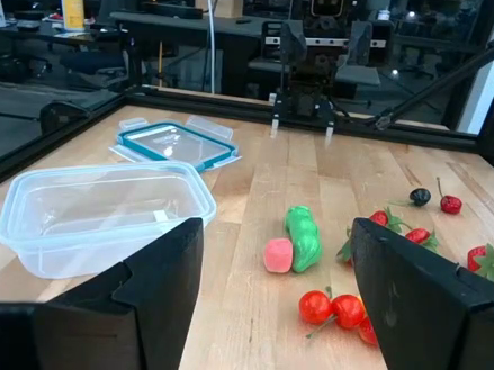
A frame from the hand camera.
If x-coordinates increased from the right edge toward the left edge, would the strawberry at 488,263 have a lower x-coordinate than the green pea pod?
Yes.

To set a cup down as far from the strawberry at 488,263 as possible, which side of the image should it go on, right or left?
Left.

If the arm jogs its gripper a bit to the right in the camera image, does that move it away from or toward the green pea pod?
Toward.

